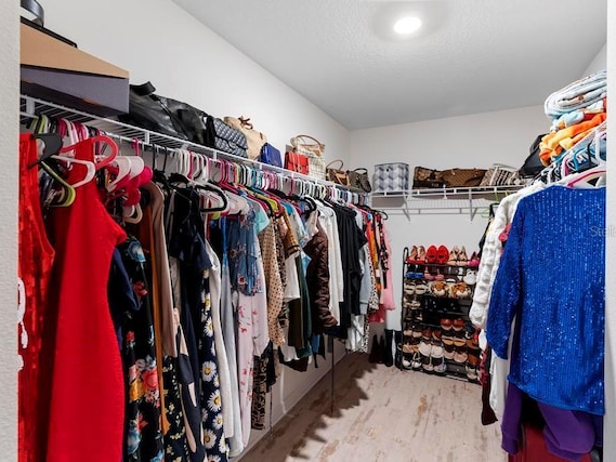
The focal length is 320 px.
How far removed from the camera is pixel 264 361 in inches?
61.1

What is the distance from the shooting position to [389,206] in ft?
11.7

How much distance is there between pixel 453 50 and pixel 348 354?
112 inches

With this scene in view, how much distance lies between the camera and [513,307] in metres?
1.08

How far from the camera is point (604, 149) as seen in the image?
1016 millimetres

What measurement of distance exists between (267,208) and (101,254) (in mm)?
831

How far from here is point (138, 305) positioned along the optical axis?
84cm

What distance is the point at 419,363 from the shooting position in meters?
3.07

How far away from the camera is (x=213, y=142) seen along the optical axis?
1.54 metres

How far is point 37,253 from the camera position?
721 mm

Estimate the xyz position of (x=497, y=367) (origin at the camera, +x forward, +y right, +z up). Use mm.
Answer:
(1281, 747, -538)

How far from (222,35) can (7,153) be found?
1885 millimetres

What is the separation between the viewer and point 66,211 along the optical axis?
2.66ft

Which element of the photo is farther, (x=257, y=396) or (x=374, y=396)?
(x=374, y=396)

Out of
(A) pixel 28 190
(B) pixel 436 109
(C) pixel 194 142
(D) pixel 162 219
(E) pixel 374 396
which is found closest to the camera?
(A) pixel 28 190

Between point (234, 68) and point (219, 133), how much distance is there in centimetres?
74

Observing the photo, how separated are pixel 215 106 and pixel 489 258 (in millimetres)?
1652

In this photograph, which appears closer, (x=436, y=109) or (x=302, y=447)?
(x=302, y=447)

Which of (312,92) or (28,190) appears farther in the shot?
(312,92)

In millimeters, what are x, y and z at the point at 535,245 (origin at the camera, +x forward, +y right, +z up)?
(1035, 725, -45)

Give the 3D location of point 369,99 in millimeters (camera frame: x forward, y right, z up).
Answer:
(2858, 544, 1164)

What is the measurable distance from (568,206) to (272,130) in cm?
190

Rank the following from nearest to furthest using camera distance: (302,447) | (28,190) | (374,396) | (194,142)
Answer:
(28,190) < (194,142) < (302,447) < (374,396)
